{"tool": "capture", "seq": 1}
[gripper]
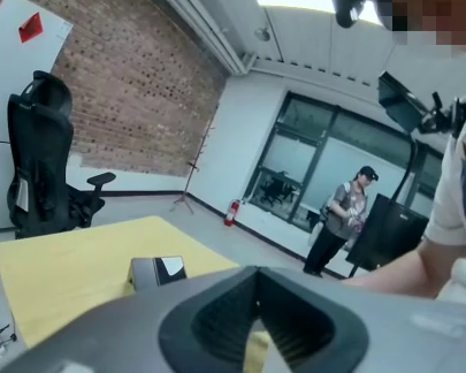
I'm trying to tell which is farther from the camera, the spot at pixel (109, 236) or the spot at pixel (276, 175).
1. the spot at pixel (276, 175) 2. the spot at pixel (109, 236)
1

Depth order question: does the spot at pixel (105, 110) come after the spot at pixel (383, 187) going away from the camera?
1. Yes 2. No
2

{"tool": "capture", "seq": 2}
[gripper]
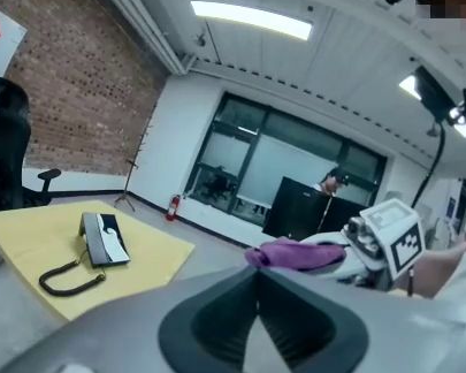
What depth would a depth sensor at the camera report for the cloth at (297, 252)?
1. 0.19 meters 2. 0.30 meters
1

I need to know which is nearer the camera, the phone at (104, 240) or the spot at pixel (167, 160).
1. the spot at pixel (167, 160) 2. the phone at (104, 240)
2

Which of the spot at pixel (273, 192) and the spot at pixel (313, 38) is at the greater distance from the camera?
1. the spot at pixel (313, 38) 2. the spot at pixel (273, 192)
2

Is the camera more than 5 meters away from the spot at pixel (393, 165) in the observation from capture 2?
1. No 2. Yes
1

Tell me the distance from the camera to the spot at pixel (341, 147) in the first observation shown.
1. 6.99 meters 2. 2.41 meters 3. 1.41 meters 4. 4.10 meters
2

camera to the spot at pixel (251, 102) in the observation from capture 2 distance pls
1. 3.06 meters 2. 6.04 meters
1

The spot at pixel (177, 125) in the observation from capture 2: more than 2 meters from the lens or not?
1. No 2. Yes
2

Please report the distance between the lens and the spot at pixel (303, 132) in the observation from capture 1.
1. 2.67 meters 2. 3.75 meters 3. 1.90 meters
1

